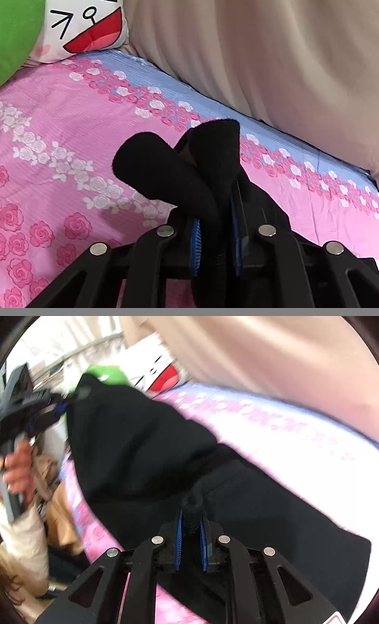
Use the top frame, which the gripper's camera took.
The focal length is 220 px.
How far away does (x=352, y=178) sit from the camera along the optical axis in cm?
61.0

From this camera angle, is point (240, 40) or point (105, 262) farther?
point (240, 40)

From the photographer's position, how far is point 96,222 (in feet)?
0.883

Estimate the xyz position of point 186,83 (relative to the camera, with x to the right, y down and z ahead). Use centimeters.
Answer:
(-1.2, -21.4, 64.7)

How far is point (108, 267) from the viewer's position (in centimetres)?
6.7

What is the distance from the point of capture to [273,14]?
14.74 inches

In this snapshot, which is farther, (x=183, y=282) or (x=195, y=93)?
(x=195, y=93)

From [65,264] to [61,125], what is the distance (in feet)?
0.798

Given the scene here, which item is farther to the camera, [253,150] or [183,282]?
[253,150]

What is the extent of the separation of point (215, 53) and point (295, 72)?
21.4 centimetres

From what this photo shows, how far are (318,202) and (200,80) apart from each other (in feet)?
1.518

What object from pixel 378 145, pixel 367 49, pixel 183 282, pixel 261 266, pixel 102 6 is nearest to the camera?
pixel 261 266

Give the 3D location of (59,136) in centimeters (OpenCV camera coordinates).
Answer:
(-22.6, -2.3, 33.4)

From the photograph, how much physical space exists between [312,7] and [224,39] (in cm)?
23.1

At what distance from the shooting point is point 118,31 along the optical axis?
1.791ft

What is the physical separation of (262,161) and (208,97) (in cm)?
25.8

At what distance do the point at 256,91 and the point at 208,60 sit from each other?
0.506ft

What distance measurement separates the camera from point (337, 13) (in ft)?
1.019

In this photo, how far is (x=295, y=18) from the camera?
36.2cm

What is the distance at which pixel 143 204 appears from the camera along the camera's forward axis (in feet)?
1.047

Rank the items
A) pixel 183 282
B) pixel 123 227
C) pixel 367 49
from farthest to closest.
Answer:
1. pixel 367 49
2. pixel 123 227
3. pixel 183 282

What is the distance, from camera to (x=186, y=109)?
1.822 ft

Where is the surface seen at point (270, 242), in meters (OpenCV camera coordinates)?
(0.029, 0.034, 0.073)
